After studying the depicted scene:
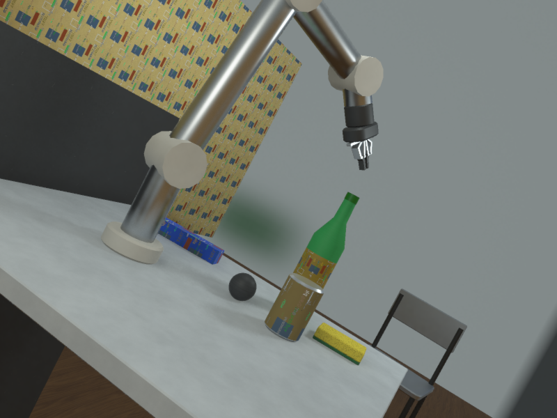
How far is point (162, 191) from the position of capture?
0.951 m

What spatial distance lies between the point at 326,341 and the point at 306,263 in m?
0.171

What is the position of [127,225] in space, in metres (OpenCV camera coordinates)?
(-0.283, 0.031, 0.958)

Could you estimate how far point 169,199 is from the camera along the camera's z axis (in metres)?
0.965

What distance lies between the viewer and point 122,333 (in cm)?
63.4

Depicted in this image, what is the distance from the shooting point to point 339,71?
1153mm

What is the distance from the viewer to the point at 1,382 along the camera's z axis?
4.541 ft

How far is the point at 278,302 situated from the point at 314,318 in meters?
0.295

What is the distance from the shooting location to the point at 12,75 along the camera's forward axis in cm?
99.0

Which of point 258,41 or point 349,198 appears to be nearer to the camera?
point 258,41

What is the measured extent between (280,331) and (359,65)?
0.607 metres

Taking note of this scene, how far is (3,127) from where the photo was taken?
102.5cm

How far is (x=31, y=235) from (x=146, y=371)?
1.187 feet

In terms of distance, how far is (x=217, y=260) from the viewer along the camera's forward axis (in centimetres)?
125.1

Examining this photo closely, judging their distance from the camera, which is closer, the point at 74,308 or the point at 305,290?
the point at 74,308

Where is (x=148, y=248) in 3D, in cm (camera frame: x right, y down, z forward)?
(-23.9, 7.3, 94.7)

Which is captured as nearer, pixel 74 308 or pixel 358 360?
pixel 74 308
